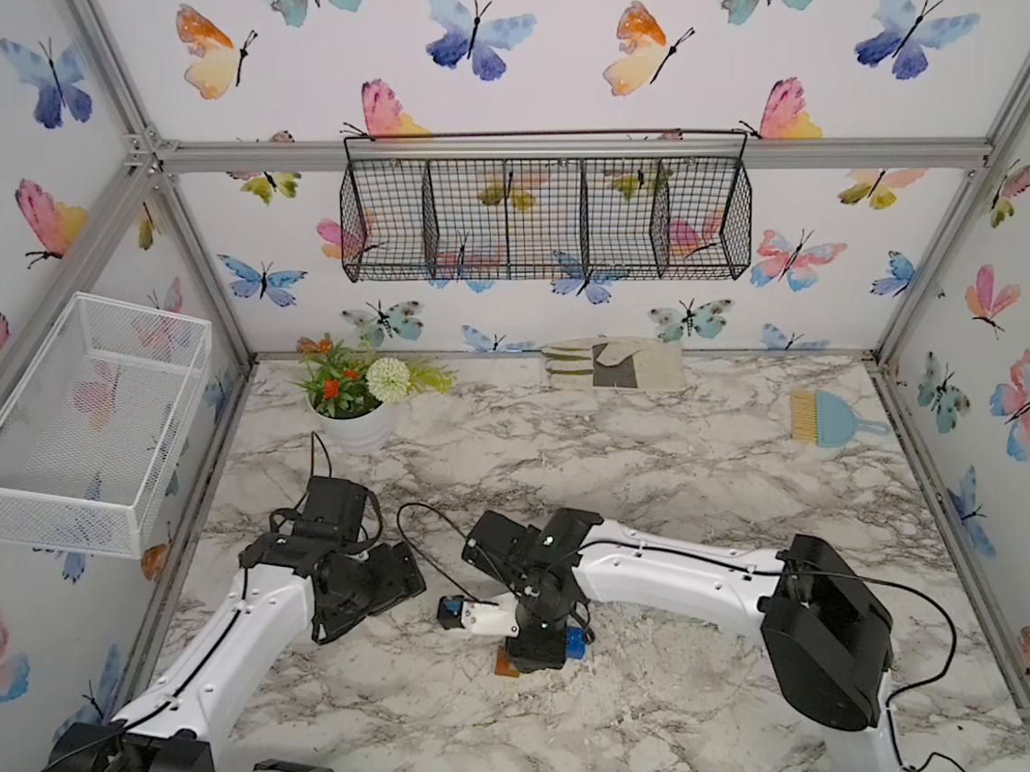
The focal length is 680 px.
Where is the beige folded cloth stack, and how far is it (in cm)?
(652, 364), 122.6 cm
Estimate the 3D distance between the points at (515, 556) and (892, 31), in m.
0.807
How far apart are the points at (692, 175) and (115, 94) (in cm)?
77.3
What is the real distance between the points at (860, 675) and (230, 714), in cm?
45.9
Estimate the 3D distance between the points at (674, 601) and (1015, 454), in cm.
68.7
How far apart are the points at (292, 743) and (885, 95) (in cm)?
113.3
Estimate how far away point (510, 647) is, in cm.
74.4
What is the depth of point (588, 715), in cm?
84.4
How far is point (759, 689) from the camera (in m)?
0.863
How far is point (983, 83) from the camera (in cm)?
89.9
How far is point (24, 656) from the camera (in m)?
0.757
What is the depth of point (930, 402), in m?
1.154
